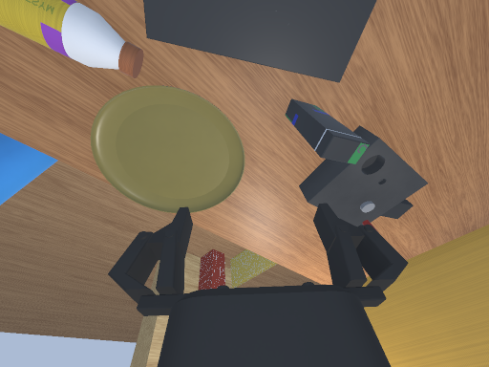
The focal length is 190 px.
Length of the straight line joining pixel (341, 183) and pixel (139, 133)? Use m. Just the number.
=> 0.321
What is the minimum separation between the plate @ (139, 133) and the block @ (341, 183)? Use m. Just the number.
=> 0.120
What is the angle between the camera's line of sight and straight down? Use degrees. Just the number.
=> 39
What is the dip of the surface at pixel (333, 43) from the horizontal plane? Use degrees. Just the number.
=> 0
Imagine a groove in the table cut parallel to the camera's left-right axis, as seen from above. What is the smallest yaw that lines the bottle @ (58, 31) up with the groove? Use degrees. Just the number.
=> 29
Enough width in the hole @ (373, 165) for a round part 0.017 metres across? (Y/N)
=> Y
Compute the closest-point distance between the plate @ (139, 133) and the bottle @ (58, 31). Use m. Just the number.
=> 0.011
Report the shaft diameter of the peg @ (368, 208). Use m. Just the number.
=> 0.024
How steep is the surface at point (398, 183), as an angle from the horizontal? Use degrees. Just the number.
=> 0
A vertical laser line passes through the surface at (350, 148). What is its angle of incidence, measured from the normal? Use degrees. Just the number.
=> 0
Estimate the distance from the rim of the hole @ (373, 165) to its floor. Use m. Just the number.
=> 0.018
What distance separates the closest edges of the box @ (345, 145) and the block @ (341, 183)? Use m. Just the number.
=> 0.078
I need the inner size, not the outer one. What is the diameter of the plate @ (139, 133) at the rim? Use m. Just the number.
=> 0.217
